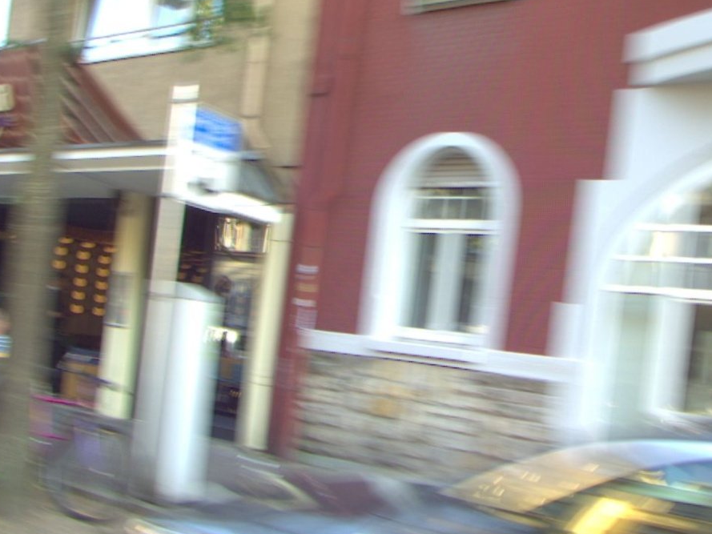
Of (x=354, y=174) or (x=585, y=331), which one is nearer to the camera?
(x=585, y=331)

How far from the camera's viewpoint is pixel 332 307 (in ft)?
28.7

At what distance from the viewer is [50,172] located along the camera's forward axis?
538cm

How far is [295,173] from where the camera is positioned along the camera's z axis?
935cm

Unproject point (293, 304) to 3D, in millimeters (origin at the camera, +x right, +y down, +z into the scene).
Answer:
(-696, 423, 9069)

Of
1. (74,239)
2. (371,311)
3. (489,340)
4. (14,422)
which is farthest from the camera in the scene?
(74,239)

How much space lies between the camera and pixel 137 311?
1082 centimetres

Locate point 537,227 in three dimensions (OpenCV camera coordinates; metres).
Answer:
(1.73, -0.36, 7.47)

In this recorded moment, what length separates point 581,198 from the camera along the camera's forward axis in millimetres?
7269

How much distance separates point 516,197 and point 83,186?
6001 millimetres

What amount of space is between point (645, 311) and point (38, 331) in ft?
16.4

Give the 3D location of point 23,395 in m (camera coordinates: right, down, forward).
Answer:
(-2.15, 0.81, 5.27)

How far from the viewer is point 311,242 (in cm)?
886

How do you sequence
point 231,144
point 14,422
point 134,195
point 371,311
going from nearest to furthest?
point 14,422
point 231,144
point 371,311
point 134,195

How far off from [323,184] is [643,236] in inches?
144

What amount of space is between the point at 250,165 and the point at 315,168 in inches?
29.9

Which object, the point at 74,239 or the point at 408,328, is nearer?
the point at 408,328

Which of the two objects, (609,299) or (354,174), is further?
(354,174)

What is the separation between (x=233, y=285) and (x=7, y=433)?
33158 millimetres

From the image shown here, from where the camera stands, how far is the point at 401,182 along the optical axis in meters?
8.53

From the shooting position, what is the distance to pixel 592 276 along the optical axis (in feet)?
23.3

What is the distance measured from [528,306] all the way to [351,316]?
6.78 ft

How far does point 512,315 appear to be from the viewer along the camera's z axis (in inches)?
295
